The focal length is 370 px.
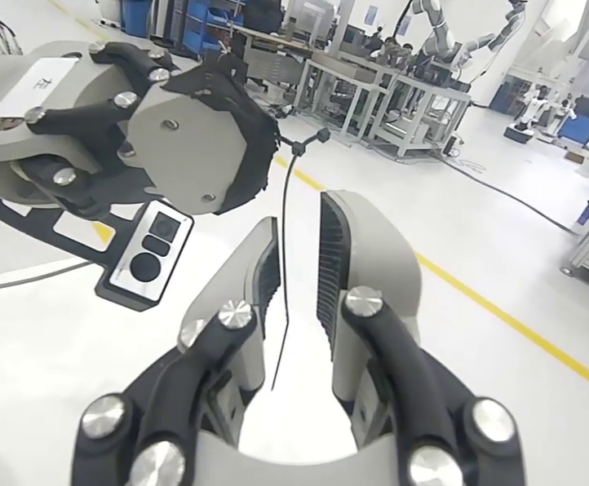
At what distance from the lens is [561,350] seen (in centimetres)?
182.9

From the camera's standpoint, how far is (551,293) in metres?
2.30

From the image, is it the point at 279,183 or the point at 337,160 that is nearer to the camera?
the point at 279,183

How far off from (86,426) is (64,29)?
5009 millimetres

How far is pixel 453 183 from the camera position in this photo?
3661 mm

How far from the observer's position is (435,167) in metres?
3.92

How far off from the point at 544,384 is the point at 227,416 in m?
1.95

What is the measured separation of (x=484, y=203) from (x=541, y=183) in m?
1.84

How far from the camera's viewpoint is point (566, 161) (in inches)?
216.86

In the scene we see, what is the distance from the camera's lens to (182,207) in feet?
0.51

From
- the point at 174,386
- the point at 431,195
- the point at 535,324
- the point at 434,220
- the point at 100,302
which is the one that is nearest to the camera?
the point at 174,386

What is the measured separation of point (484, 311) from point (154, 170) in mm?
2114

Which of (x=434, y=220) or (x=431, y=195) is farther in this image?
(x=431, y=195)

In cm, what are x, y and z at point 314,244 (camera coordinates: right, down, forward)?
(11.2, -0.4, 200.2)

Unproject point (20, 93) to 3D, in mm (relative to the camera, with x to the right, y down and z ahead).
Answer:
(-110, -61, 143)

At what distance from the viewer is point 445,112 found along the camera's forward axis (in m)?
3.94

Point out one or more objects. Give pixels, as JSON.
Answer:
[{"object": "zip tie", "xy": [285, 238]}]

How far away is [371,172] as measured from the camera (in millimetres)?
3225
